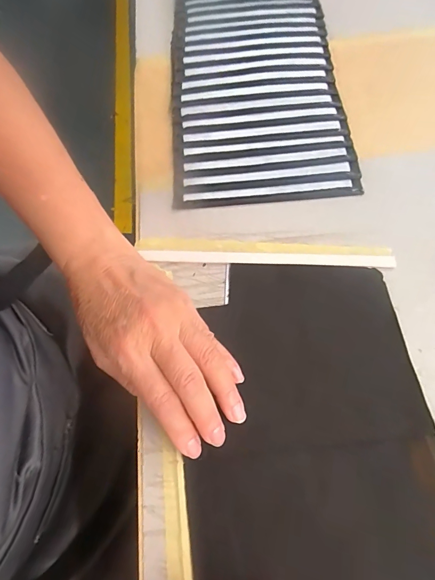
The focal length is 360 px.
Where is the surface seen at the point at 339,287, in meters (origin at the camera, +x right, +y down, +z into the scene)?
(0.097, -0.002, 0.287)

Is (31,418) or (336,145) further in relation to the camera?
(336,145)

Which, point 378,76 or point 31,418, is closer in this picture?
point 31,418

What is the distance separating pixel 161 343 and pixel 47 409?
15.7 centimetres

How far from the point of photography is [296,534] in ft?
0.749

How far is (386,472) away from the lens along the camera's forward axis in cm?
23.3

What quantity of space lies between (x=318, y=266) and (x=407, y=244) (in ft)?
0.259

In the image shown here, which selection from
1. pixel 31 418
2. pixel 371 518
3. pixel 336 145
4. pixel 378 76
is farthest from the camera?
pixel 378 76

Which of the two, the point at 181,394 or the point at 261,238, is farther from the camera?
the point at 261,238

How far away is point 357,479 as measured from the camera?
0.234m

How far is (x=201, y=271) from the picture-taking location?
30.5 cm

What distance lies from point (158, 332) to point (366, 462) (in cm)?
16.0

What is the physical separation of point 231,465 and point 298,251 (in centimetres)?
17.5

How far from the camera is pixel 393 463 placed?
23.5 cm

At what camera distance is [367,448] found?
0.238m

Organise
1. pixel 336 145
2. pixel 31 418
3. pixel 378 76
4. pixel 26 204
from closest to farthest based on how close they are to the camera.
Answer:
1. pixel 26 204
2. pixel 31 418
3. pixel 336 145
4. pixel 378 76

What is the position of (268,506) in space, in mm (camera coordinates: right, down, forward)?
(34, 141, 236)

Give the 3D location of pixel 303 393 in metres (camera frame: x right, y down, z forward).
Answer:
(0.060, 0.072, 0.252)

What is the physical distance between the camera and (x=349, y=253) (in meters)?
0.305

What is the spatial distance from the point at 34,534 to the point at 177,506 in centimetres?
15.6

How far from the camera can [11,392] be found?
29.3 cm

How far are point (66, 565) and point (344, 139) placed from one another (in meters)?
0.457

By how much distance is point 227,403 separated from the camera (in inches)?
9.75
